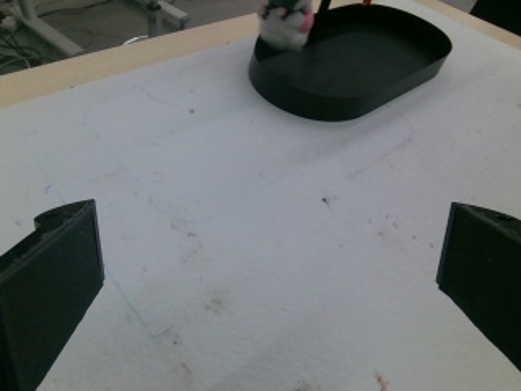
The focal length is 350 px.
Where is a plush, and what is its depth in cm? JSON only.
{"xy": [284, 21], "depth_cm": 38.8}
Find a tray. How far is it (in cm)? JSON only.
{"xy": [412, 77], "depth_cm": 39.4}
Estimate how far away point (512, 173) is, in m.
0.345
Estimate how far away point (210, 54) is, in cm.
42.4
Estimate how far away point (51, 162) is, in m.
0.288
